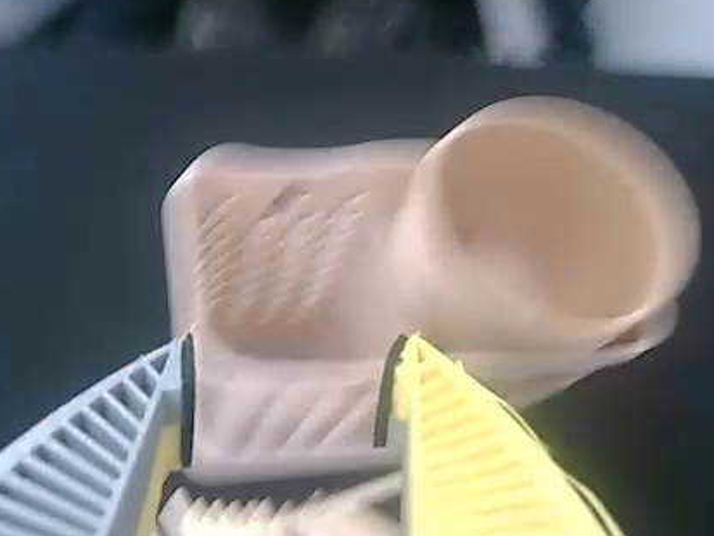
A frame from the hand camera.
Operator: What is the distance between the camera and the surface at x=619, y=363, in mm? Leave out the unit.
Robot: 448
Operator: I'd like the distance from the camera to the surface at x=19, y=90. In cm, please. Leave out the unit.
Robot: 46.2
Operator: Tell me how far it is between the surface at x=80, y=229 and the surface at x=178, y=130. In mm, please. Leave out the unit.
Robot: 89
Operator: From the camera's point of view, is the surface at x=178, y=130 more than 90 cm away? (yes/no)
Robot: no
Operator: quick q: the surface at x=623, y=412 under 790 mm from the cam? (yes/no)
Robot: yes
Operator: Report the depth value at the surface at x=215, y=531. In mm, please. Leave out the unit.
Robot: 364
